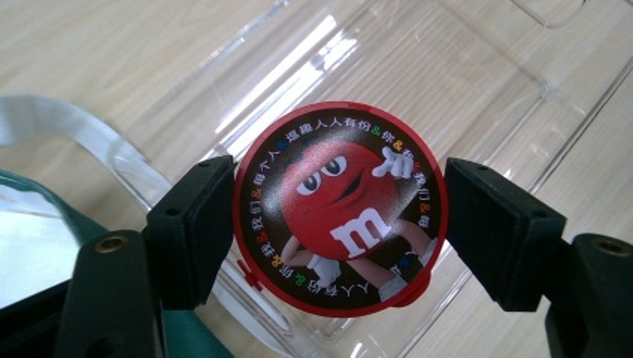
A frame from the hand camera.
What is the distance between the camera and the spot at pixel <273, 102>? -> 241 millimetres
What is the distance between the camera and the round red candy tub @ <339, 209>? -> 89 millimetres
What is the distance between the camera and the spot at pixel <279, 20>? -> 254 millimetres
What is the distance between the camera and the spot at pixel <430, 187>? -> 90 millimetres
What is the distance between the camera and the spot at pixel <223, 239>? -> 89 millimetres
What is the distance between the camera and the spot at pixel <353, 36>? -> 254 millimetres
